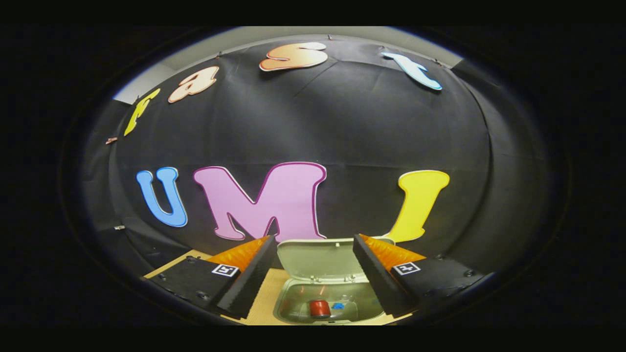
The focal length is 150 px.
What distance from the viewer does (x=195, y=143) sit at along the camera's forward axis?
27.1cm

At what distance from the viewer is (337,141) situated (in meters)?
0.285

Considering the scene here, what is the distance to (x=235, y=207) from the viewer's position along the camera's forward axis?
33.9 centimetres

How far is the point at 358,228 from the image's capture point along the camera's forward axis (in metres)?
0.366

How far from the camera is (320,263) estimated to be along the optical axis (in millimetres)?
272

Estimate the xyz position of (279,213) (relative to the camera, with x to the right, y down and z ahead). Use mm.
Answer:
(-80, 71, 347)

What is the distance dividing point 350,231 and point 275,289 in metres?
0.452

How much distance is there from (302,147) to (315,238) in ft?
0.871

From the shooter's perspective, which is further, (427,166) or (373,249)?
(427,166)

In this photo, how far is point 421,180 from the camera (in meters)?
0.307

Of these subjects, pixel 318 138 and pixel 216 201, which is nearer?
pixel 318 138

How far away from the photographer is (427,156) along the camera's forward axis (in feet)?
0.934

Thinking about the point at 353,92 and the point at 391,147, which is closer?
the point at 353,92

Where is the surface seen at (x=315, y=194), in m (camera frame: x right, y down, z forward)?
(0.004, 0.016, 0.328)

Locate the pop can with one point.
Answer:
(320, 309)

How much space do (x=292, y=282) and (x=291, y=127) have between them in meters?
0.418

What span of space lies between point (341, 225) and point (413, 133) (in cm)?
32.6

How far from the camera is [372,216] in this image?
0.352 m
